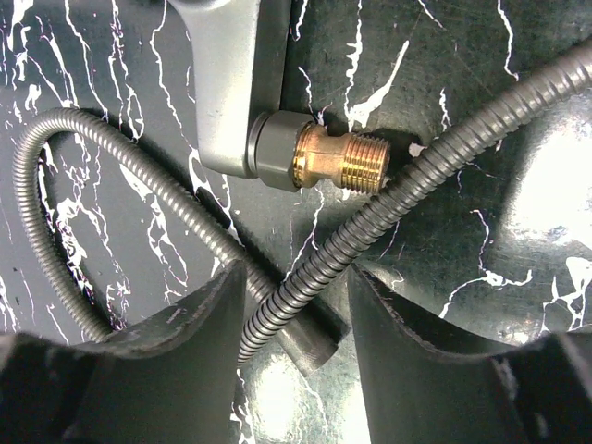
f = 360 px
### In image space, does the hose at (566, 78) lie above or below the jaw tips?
Above

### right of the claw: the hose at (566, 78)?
Yes

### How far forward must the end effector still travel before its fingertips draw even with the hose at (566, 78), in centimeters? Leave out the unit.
2.1

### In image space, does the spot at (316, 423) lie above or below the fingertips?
Below

